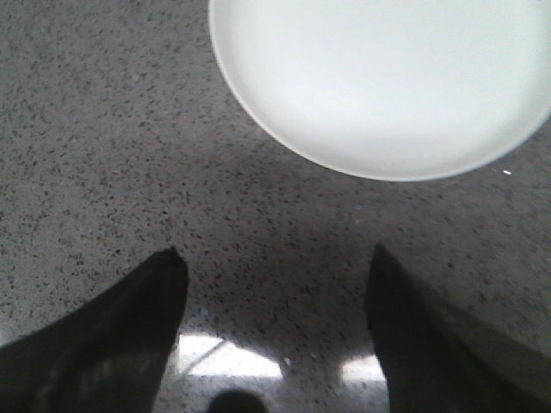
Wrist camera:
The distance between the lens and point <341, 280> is 20.9cm.
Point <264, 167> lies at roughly 22.7cm from the camera.
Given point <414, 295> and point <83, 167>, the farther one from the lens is point <83, 167>.
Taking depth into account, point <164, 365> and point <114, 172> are 15.3cm apart.
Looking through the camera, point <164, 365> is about 10.3cm away.
